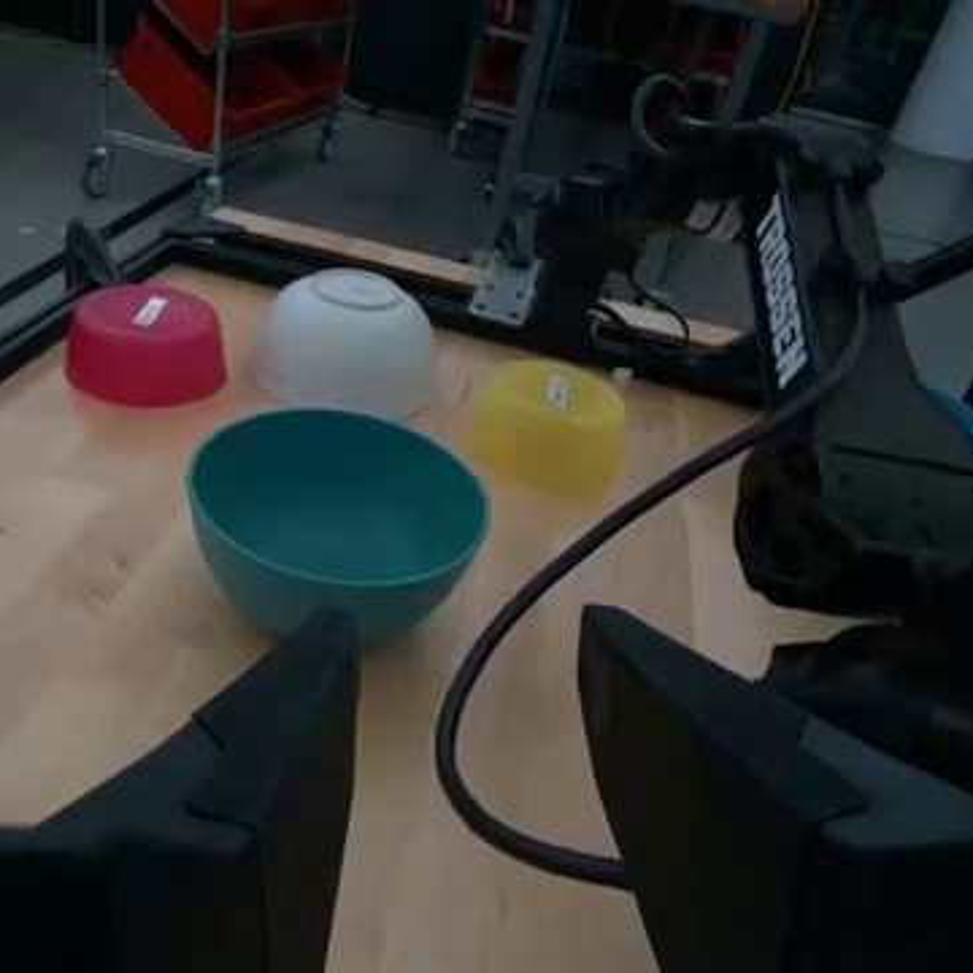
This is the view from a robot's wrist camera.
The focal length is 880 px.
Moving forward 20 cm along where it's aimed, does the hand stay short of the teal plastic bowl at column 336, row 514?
Yes
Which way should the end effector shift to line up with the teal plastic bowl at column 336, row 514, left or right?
Left
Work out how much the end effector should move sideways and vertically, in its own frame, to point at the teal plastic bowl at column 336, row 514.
4.4 cm left, then 12.6 cm down
